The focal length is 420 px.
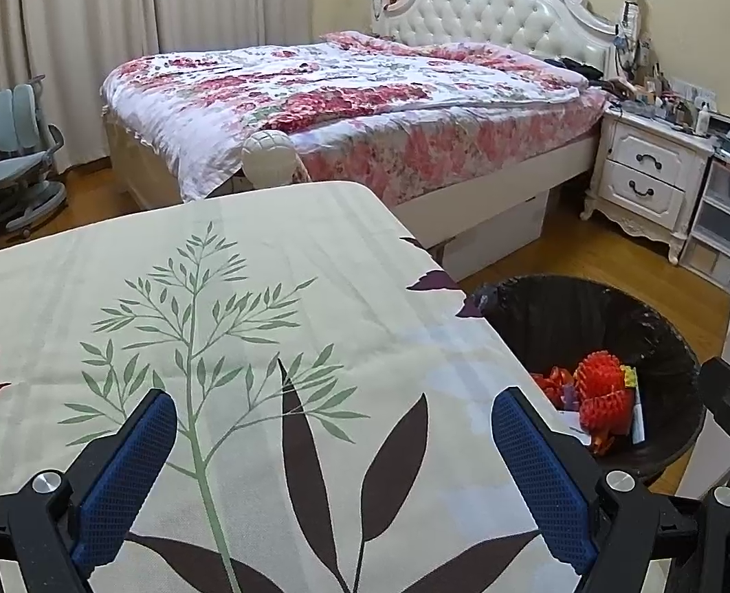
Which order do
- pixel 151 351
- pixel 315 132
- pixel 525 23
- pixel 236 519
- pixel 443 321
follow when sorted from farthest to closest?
1. pixel 525 23
2. pixel 315 132
3. pixel 443 321
4. pixel 151 351
5. pixel 236 519

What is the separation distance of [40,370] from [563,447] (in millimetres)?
309

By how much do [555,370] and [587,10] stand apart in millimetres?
2181

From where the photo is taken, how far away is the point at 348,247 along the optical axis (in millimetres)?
370

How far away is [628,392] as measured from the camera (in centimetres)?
36.1

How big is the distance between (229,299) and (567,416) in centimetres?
33.1

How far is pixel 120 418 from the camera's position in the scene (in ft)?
0.69

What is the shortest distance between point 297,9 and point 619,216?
108.12 inches

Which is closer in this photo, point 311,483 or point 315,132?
point 311,483

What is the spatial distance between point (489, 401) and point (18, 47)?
2988 mm

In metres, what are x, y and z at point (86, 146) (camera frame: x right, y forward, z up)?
(-1.856, 2.276, 1.005)

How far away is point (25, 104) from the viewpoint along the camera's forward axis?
1.58 meters

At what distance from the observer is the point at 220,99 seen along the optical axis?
84.5cm

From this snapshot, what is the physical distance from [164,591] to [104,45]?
2.98 meters

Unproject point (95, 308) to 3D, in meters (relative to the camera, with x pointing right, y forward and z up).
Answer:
(-0.214, 0.289, -0.011)

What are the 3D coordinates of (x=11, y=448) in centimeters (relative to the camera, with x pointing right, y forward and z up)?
(-21.1, 17.8, -9.6)

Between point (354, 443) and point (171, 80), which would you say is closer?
point (354, 443)

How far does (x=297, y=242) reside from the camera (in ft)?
1.22

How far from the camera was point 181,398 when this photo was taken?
22.7cm

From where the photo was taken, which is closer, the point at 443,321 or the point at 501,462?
the point at 501,462

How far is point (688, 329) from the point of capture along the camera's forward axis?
1207 millimetres

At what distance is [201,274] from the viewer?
1.082 feet

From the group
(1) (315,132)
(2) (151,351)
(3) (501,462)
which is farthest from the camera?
(1) (315,132)
